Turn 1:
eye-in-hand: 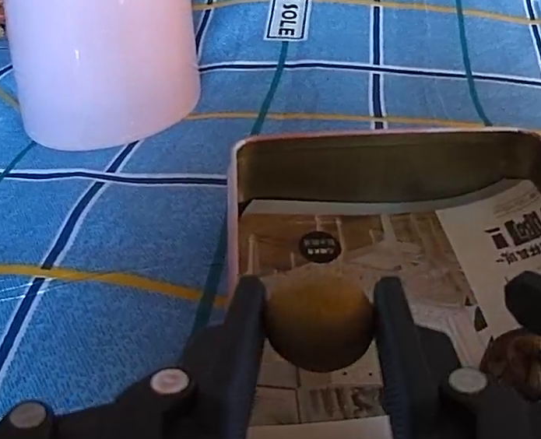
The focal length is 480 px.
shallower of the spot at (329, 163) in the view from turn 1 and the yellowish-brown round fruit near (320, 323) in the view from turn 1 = yellowish-brown round fruit near (320, 323) in the view from turn 1
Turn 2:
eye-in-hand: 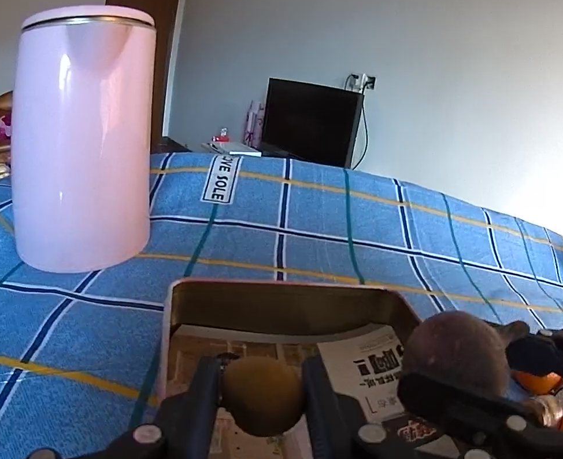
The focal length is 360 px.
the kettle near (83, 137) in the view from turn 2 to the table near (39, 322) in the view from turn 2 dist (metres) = 0.137
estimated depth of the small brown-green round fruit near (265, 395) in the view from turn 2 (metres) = 0.096
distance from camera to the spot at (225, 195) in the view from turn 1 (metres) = 0.247
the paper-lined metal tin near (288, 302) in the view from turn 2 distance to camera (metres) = 0.219
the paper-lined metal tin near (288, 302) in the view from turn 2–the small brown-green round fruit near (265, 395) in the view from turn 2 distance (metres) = 0.123
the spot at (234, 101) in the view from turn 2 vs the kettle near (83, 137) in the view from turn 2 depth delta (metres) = 2.621
